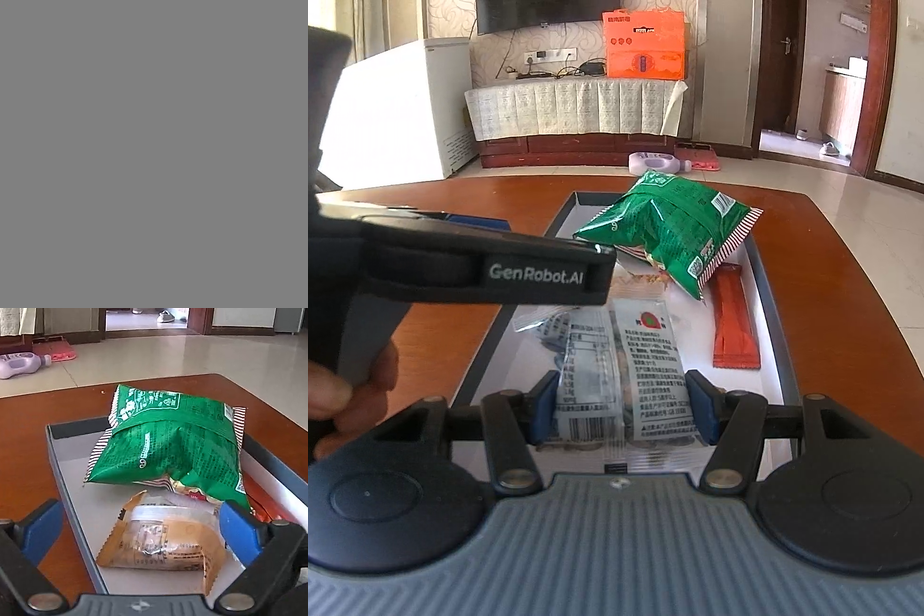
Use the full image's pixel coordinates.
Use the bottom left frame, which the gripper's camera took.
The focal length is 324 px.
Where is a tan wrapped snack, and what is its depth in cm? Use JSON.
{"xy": [164, 539], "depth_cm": 17.4}
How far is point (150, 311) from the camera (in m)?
3.522
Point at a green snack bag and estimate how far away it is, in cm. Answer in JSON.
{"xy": [173, 444], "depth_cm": 21.8}
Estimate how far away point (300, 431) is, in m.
0.371
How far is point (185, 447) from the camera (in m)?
0.221
